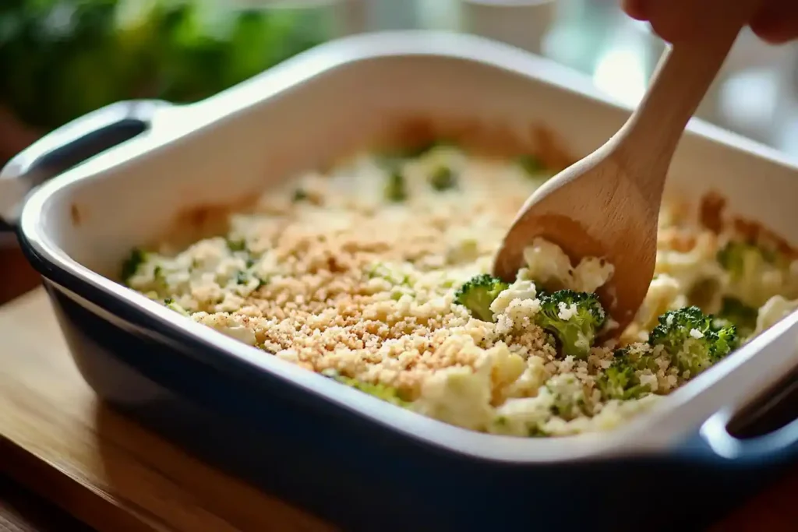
1. The cauliflower floret at column 563, row 269 is how far from the camera? Roughly is fine.
56 cm
2. Please tell me whether the spot at pixel column 353, row 192 or the spot at pixel column 501, row 385 is farther from the camera.
The spot at pixel column 353, row 192
3. For this image, determine the depth of the green vegetable piece at column 369, row 389. Roughly is fine.
51 cm
4. At what distance from the camera does the spot at pixel column 542, row 383 appear? Roughly is fine.
51 cm
5. Looking at this photo, what's the depth of the spot at pixel column 663, row 109? Roughly is fine.
54 cm
